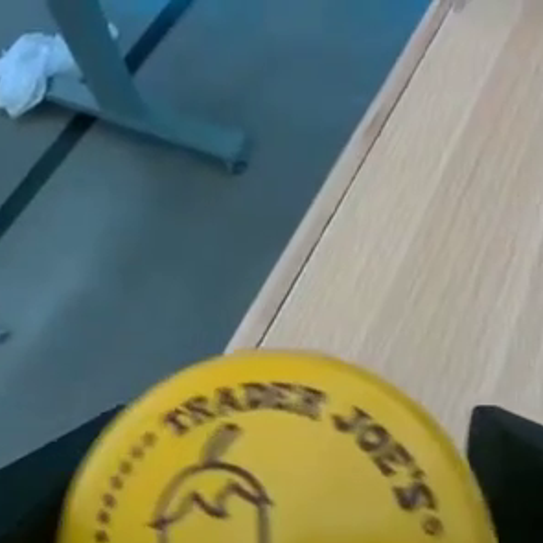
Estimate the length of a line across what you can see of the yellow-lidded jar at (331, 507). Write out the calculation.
Real span ≈ 4.4 cm
Opposite edges: (65, 507), (483, 507)
Span in pixels = 483 − 65 = 418 px
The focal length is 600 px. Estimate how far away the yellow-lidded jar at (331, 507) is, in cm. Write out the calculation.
Depth = focal length × real span ÷ span in pixels = 600 × 4.4 ÷ 418 = 6.3 cm
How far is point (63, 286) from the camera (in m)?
1.30
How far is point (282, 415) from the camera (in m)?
0.06
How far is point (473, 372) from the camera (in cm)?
17.2
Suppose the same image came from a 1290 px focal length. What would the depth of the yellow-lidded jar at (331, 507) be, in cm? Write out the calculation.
Depth = focal length × real span ÷ span in pixels = 1290 × 4.4 ÷ 418 = 13.6 cm
